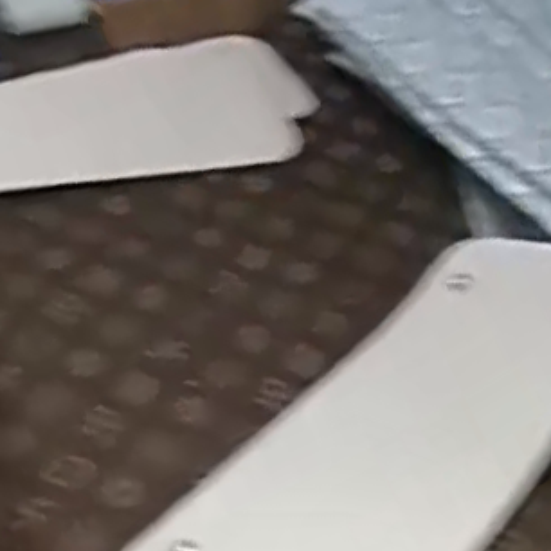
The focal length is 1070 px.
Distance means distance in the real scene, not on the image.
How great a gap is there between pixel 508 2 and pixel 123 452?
1.234 feet

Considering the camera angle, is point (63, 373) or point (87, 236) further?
point (87, 236)

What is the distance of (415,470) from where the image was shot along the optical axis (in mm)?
529

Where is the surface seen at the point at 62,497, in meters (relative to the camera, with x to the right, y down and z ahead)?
(-0.104, 0.109, 0.516)

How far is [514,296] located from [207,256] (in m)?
0.185

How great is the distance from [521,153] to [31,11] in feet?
1.807

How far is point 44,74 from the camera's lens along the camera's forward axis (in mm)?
803

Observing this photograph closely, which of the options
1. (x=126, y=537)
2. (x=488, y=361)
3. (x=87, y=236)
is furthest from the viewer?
(x=87, y=236)

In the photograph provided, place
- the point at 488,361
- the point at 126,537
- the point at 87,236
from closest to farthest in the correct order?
1. the point at 126,537
2. the point at 488,361
3. the point at 87,236

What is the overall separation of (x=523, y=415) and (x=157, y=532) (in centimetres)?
19.5

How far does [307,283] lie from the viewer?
2.090ft

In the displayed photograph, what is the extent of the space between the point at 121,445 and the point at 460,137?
29.0 centimetres

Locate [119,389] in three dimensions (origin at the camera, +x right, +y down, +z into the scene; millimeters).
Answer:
(-85, 63, 580)

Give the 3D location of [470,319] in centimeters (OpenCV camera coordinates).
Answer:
(10.8, 2.5, 59.4)

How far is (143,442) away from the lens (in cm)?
54.9

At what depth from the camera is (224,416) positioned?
0.564m

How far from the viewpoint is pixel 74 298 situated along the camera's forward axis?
2.056 ft

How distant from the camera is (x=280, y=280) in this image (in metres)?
0.633

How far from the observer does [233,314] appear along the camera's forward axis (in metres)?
0.612

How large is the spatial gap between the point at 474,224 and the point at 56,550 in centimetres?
34.6

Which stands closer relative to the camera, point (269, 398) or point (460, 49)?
point (269, 398)

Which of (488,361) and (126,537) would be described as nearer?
(126,537)

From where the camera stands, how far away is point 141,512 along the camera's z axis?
516 mm
